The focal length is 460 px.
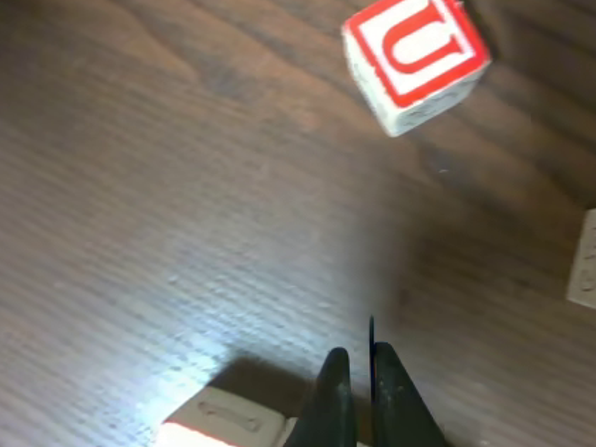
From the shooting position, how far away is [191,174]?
0.160 m

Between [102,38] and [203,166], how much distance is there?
0.194 ft

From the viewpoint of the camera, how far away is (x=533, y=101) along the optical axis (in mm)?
142

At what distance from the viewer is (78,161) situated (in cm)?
16.8

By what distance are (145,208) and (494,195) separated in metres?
0.117

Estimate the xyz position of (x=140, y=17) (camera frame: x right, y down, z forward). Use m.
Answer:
(-0.054, -0.072, 0.167)

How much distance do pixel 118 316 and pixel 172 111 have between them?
0.236ft

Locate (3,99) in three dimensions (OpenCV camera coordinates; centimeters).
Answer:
(-10.3, -4.4, 17.4)

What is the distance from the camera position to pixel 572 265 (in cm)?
13.8

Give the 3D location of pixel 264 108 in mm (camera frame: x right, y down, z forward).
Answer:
(-11, -39, 157)

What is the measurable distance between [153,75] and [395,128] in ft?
0.285

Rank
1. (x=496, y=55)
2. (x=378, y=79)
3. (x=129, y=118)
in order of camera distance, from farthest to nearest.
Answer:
1. (x=129, y=118)
2. (x=496, y=55)
3. (x=378, y=79)

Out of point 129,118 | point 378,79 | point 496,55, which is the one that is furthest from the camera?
point 129,118

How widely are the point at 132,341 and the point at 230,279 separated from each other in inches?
1.55

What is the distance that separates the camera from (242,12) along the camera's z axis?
16.0 centimetres

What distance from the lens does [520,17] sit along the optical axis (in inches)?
5.67

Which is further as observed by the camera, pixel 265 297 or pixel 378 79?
pixel 265 297

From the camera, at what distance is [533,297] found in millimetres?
139

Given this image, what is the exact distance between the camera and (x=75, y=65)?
0.557 ft

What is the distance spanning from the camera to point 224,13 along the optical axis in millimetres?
162

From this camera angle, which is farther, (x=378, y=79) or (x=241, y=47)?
(x=241, y=47)

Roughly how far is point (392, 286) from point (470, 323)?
2.7cm

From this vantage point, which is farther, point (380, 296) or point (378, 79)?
point (380, 296)
